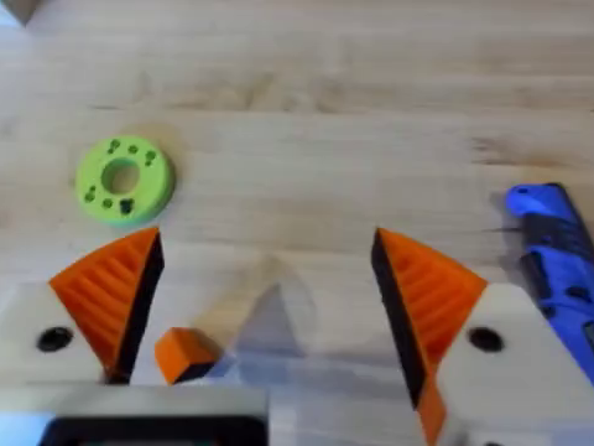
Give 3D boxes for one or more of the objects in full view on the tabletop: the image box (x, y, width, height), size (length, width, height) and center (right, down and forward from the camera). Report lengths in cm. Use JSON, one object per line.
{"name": "orange cube", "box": [155, 327, 64, 58], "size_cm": [4.4, 3.6, 5.3], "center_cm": [-9.0, 10.5, 35.3]}
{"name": "green round disc", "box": [75, 135, 99, 92], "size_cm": [9.1, 8.4, 2.2], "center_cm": [-15.8, -3.7, 41.4]}

